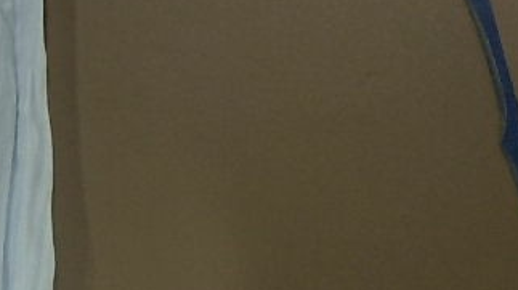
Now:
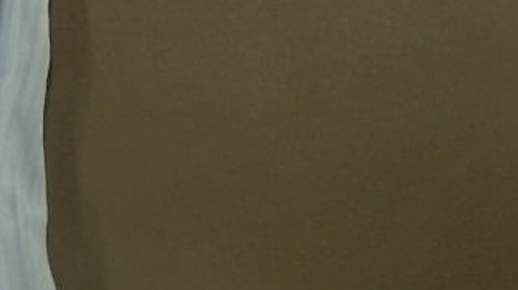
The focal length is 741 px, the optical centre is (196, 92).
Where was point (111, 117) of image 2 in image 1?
out of view
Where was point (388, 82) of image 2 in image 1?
[360, 284]
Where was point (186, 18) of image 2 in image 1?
[177, 220]
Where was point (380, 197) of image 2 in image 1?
out of view
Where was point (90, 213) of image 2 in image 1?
out of view
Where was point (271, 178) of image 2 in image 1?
out of view
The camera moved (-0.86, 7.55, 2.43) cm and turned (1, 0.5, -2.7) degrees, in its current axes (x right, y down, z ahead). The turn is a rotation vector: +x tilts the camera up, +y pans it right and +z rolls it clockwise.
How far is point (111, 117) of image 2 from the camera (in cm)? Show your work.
In image 1: out of view, so can't triangulate
Depth by eye ≈ 23.9 cm
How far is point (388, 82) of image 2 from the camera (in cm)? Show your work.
In image 1: (360, 284)
Lens distortion: small
Without the rotation = (360, 284) rotated by (-1, -0.5, 2.7) degrees = (344, 305)
Parallax in y = 305 - 82 = 223 px
Pixels from centre = 305 - 92 = 213 px
Depth = (focal length × move down - pixels from centre × move ahead) / parallax = (741 × 7.55 - 213 × 2.43) / 223 = (5594.55 - 517.59) / 223 = 5076.96 / 223 = 22.8 cm
